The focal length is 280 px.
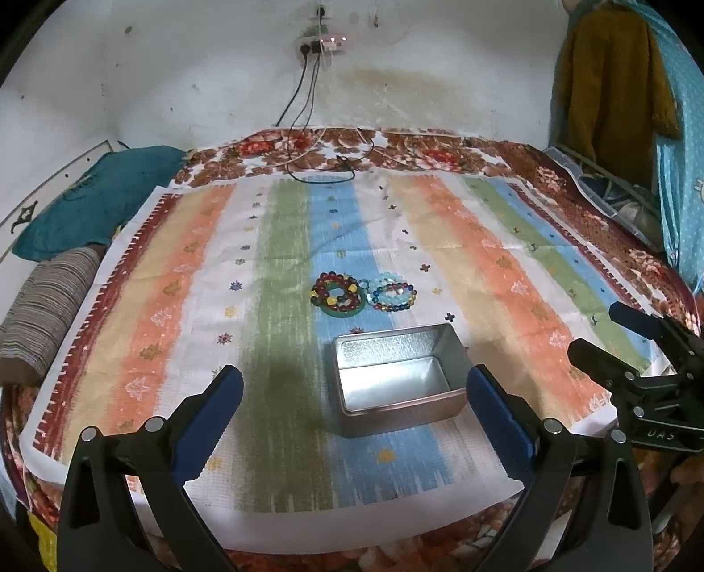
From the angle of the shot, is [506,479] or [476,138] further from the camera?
[476,138]

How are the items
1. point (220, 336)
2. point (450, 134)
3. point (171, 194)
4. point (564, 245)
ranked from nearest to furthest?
1. point (220, 336)
2. point (564, 245)
3. point (171, 194)
4. point (450, 134)

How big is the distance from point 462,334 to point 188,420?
1.223ft

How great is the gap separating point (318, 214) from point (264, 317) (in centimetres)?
31.2

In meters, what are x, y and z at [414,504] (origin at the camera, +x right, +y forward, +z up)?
(0.060, 0.197, -0.210)

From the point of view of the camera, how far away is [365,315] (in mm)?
402

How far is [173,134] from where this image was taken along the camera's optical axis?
0.833 m

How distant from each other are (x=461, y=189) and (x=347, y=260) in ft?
1.672

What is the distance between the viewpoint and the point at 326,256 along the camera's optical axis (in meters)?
0.499

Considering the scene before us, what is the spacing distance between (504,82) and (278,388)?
4.619 feet

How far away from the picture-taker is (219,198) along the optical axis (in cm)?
67.5

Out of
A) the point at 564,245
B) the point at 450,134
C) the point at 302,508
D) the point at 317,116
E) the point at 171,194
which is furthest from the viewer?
the point at 450,134

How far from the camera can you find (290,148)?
2.963 ft

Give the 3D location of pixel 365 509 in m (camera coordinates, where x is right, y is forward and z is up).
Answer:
(0.012, 0.196, -0.210)

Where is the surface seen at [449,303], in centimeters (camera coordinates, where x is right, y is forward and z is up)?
(15.5, 41.8, -2.8)

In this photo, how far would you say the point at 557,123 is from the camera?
3.013 ft

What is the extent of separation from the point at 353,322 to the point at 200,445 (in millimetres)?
329

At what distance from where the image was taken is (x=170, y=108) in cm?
75.6

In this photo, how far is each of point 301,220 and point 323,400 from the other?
0.409 m

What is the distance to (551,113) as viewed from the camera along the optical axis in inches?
36.12

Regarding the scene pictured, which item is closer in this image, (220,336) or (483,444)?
(483,444)

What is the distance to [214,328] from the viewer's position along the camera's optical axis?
0.363m

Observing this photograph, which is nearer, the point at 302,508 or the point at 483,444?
the point at 302,508
